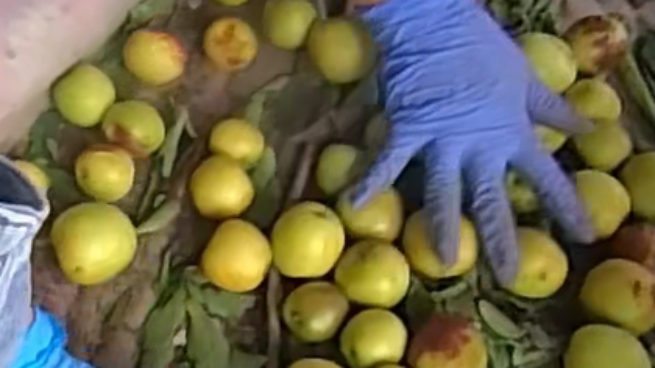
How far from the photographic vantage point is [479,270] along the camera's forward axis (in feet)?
1.826

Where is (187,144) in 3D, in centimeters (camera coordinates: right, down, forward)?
(-8.0, -2.3, 57.2)

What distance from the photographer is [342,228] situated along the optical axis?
1.723 feet

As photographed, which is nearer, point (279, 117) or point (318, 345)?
point (318, 345)

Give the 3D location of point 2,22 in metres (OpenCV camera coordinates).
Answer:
(-0.169, -0.085, 0.512)

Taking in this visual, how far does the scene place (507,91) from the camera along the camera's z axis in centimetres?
55.3

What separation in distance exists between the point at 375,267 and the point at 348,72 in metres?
0.145

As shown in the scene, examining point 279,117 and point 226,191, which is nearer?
point 226,191

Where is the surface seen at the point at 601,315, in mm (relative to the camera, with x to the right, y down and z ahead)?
(134, 65, 529)

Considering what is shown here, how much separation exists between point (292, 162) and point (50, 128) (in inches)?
5.55

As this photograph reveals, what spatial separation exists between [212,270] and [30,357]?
0.147 metres

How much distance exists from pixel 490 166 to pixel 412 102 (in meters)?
0.054

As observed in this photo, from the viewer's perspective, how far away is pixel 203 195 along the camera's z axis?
0.540 meters

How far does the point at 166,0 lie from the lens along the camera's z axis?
2.050ft

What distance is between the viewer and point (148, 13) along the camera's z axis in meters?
0.613

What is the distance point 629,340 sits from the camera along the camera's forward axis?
52.0cm

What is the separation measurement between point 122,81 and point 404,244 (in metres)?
0.197

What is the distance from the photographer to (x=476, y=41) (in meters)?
0.556

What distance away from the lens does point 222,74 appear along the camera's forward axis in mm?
613

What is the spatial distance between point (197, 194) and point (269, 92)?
9.5cm

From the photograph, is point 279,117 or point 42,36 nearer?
point 42,36
